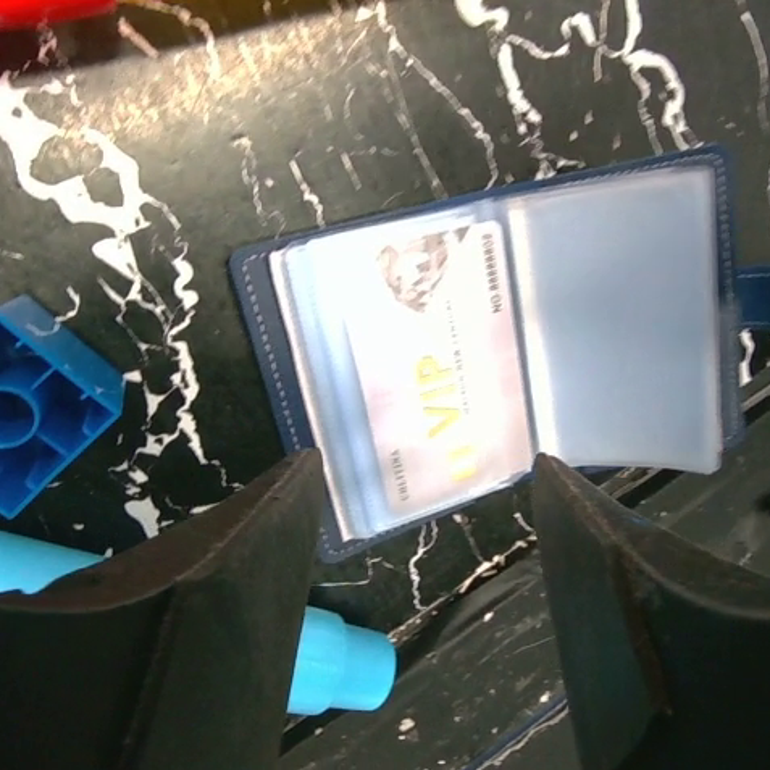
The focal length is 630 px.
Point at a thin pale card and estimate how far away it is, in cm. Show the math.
Location: (433, 331)
Edge pixels: (418, 236), (456, 501)
Size in the image = sqrt((456 - 418)^2 + (501 - 236)^2) = 268 px
True size ≈ 8.8 cm
Depth = focal length * true size / size in the image = 630 * 8.8 / 268 = 20.7 cm
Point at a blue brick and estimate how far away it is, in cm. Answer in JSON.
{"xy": [23, 396], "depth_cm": 12.9}
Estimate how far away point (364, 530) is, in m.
0.21
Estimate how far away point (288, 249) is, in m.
0.18
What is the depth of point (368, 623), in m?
0.23
